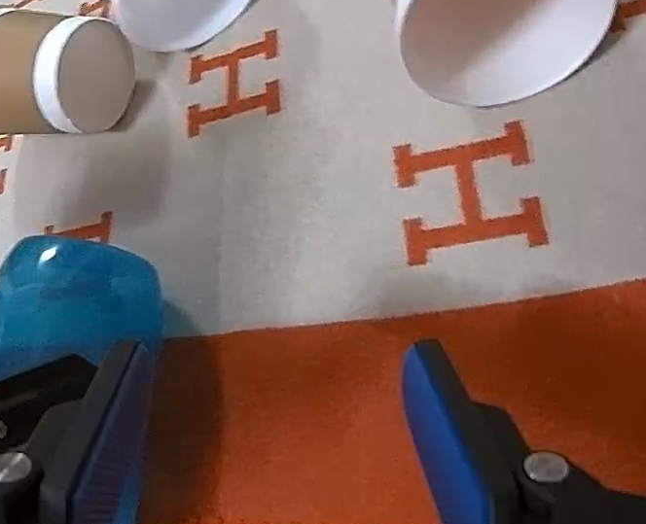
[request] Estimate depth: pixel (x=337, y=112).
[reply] 8.6 inches
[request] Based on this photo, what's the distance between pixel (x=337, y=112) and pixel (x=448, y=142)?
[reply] 1.8 inches
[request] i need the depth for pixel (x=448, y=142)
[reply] 7.7 inches
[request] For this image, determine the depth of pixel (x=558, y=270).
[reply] 6.7 inches
